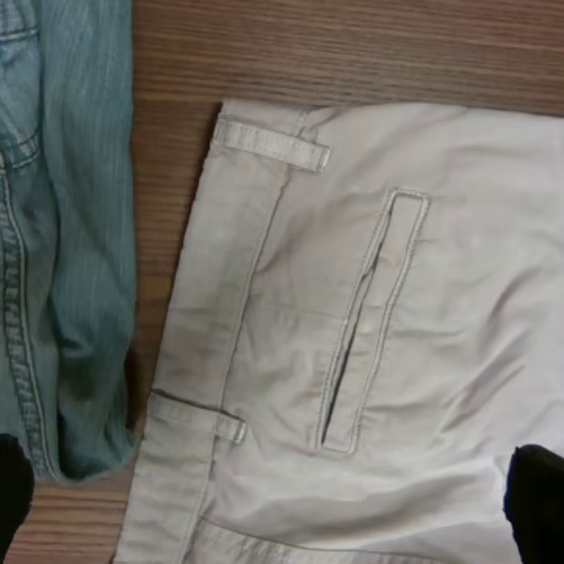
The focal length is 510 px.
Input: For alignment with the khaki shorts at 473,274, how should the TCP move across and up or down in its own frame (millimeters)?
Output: Right: 112 mm, then down: 45 mm
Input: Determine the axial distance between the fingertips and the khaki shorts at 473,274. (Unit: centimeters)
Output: 18.0 cm
